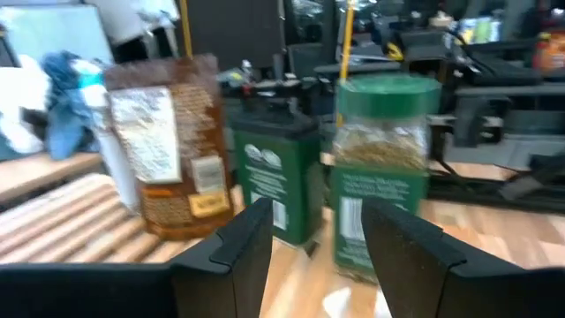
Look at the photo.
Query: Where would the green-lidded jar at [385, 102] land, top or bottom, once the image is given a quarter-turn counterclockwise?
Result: top
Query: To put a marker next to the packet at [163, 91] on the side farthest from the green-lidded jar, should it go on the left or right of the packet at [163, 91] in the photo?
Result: left
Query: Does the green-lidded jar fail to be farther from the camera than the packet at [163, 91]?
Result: yes
